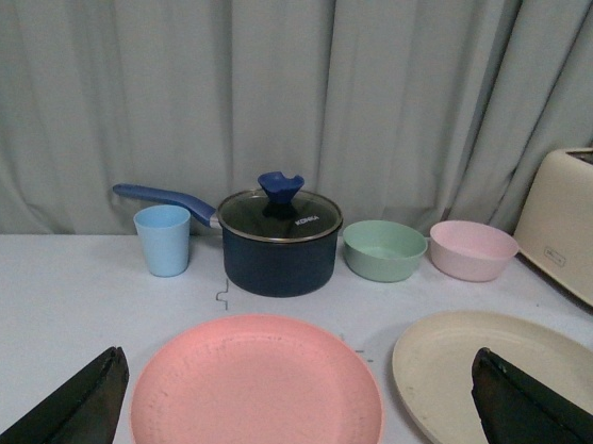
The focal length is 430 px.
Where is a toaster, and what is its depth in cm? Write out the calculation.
Pixel: (554, 231)
Edge pixels: (553, 151), (553, 279)
Span in pixels = 279 - 151 = 128 px
True span: about 18.0 cm
Distance from the camera = focal length * true span / span in pixels = 430 * 18.0 / 128 = 60.5 cm
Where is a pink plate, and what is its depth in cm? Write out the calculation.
Pixel: (258, 414)
Edge pixels: (130, 413), (383, 413)
Span in pixels = 383 - 130 = 253 px
True span: about 21.5 cm
Distance from the camera = focal length * true span / span in pixels = 430 * 21.5 / 253 = 36.5 cm
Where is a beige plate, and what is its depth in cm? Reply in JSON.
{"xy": [433, 357], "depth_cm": 45.8}
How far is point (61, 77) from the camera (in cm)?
54.2
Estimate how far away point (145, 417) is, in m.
0.370
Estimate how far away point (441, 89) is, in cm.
56.4
